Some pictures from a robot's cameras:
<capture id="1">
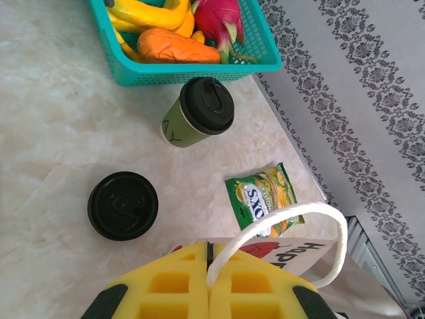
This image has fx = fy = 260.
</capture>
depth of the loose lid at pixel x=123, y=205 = 36 cm
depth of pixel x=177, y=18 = 46 cm
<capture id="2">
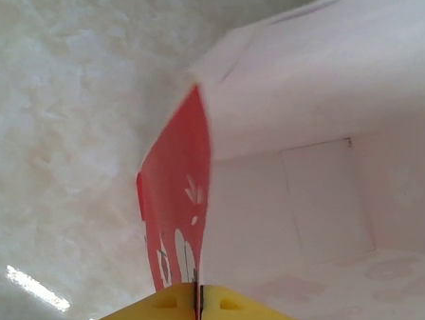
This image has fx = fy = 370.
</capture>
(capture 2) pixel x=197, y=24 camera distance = 34 cm
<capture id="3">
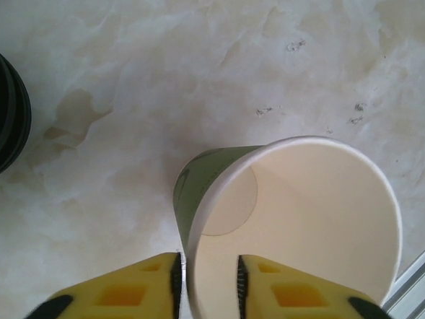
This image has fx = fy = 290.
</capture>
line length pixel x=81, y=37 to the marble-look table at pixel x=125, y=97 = 4 cm
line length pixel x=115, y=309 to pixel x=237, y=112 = 16 cm
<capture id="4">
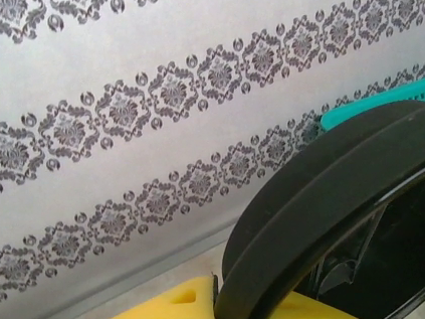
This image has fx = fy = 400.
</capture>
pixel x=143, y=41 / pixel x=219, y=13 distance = 9 cm
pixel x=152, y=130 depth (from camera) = 46 cm
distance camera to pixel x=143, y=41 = 41 cm
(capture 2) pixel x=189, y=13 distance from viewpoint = 34 cm
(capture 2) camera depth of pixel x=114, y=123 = 33 cm
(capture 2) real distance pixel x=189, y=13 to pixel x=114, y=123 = 12 cm
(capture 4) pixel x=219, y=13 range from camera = 43 cm
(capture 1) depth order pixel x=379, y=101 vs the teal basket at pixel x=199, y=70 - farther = pixel x=379, y=101
